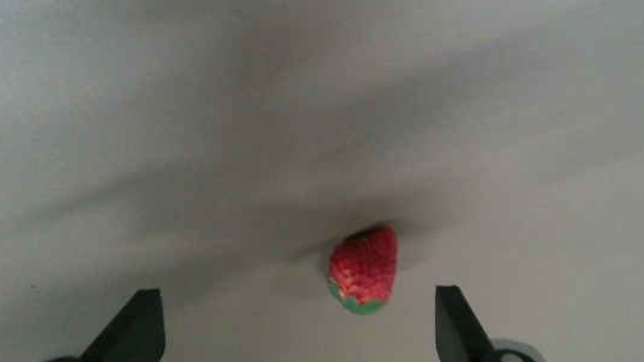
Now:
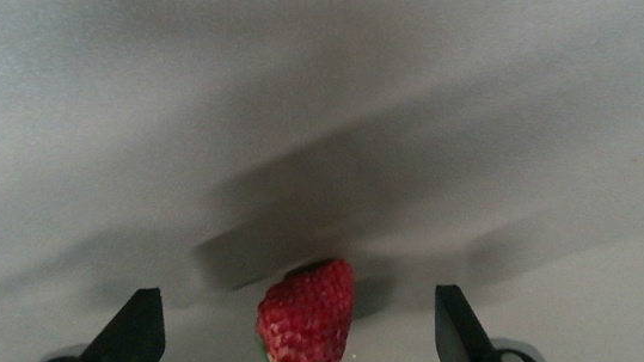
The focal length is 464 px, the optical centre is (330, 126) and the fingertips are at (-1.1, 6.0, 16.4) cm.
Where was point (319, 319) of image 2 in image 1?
[379, 266]
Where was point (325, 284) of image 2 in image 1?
[380, 244]
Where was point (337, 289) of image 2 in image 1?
[388, 247]
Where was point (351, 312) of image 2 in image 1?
[399, 262]
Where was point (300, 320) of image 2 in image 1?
[365, 267]
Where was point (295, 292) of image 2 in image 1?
[360, 248]
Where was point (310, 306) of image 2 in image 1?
[371, 257]
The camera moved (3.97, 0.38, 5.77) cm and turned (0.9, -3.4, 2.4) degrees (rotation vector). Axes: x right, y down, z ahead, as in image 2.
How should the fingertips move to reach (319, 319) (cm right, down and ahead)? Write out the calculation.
Match in image 1: (379, 266)
Lens distortion: small
Without the rotation = (379, 266) rotated by (-0.9, 3.4, -2.4) degrees = (413, 272)
Shift in x = 413 - 319 = 94 px
Pixels from centre = 413 - 330 = 83 px
Depth = (focal length × move right - pixels from centre × move ahead) / shift = (464 × 3.97 - 83 × 5.77) / 94 = (1842.08 - 478.91) / 94 = 1363.17 / 94 = 14.5 cm
Right of the camera = (x - centre x) × depth / focal length = (319 - 330) × 14.5 / 464 = -0.3 cm
Down from the camera = (y - centre y) × depth / focal length = (319 - 126) × 14.5 / 464 = 6.0 cm
From the fingertips = (right, down, depth) - fingertips = (-0.3, 6.0, 14.5) - (-1.1, 6.0, 16.4) = (0.8, 0.0, -1.9) cm
Between the fingers? yes
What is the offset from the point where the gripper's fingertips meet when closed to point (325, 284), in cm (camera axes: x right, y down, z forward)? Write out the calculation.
Match in image 1: (380, 244)
Lens distortion: small
Without the rotation = (380, 244) rotated by (-0.9, 3.4, -2.4) degrees = (413, 250)
Shift in x = 413 - 325 = 88 px
Pixels from centre = 413 - 330 = 83 px
Depth = (focal length × move right - pixels from centre × move ahead) / shift = (464 × 3.97 - 83 × 5.77) / 88 = (1842.08 - 478.91) / 88 = 1363.17 / 88 = 15.5 cm
Right of the camera = (x - centre x) × depth / focal length = (325 - 330) × 15.5 / 464 = -0.2 cm
Down from the camera = (y - centre y) × depth / focal length = (284 - 126) × 15.5 / 464 = 5.3 cm
From the fingertips = (right, down, depth) - fingertips = (-0.2, 5.3, 15.5) - (-1.1, 6.0, 16.4) = (0.9, -0.7, -0.9) cm
Between the fingers? yes
